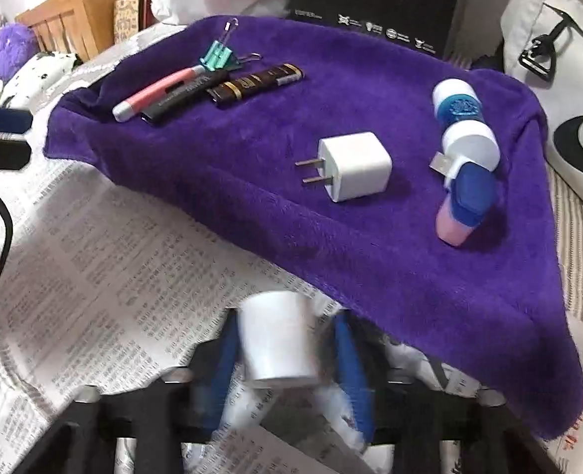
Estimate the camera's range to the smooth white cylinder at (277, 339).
~98 millimeters

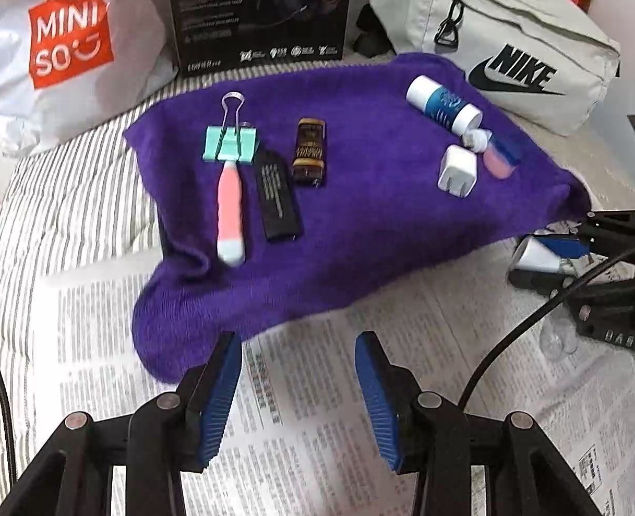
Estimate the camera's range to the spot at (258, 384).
~161 millimeters

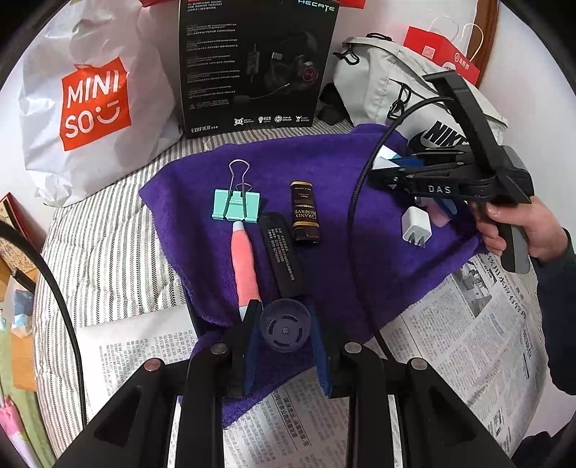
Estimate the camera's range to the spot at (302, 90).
~273 millimeters

